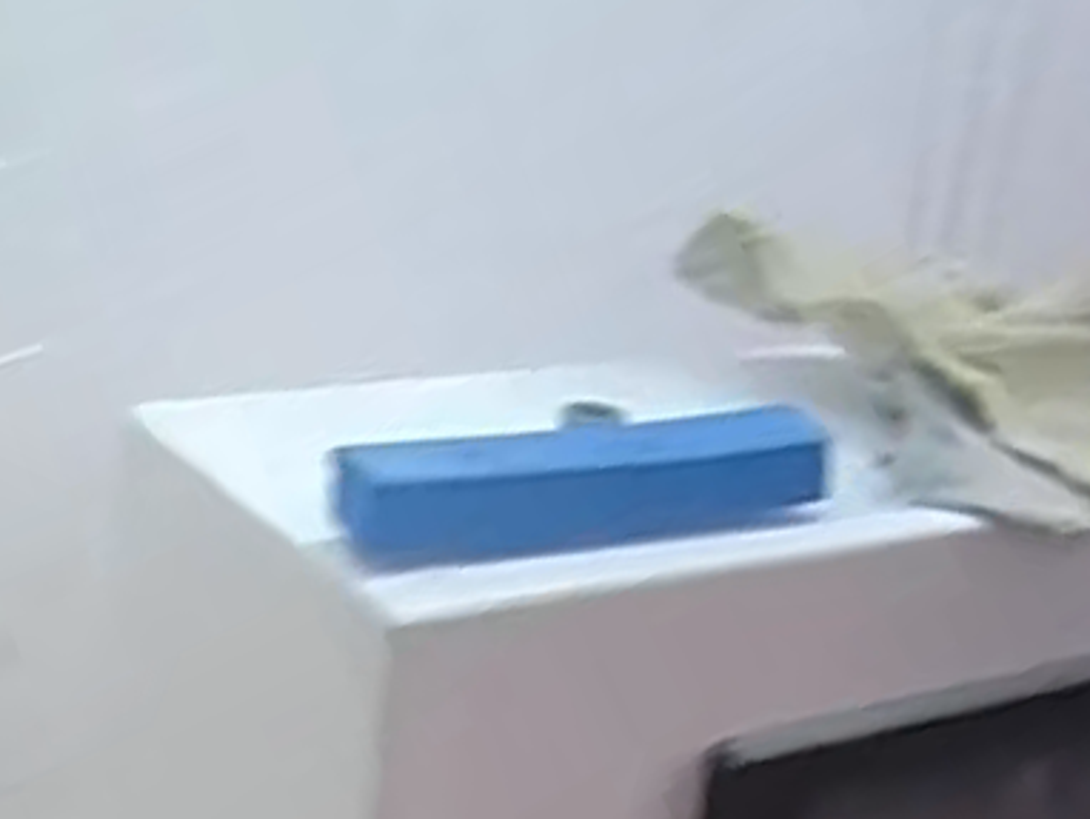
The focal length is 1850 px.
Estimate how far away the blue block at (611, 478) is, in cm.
30.3
